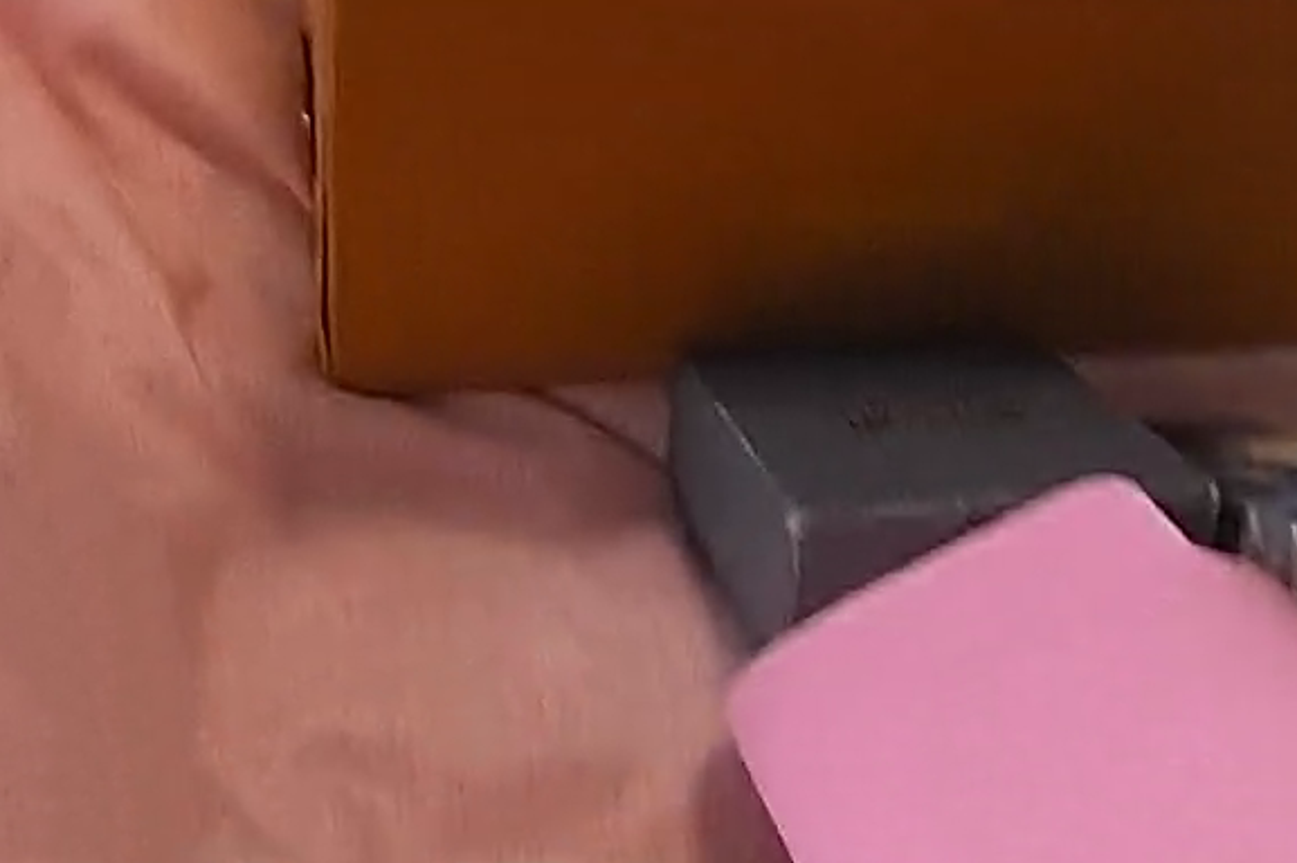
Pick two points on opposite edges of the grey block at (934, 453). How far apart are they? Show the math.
Physical size ≈ 7.7 cm
Edge pixels: (682, 511), (1118, 412)
Size in the image = √((1118 - 682)² + (511 - 412)²) = 447 px
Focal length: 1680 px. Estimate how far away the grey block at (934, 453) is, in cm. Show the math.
Depth = focal length × physical size / size in the image = 1680 × 7.7 / 447 = 28.9 cm
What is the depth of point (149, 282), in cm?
27.3
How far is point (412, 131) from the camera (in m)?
0.231
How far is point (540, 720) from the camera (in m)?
0.255
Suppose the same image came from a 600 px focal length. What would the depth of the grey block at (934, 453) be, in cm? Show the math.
Depth = focal length × physical size / size in the image = 600 × 7.7 / 447 = 10.3 cm
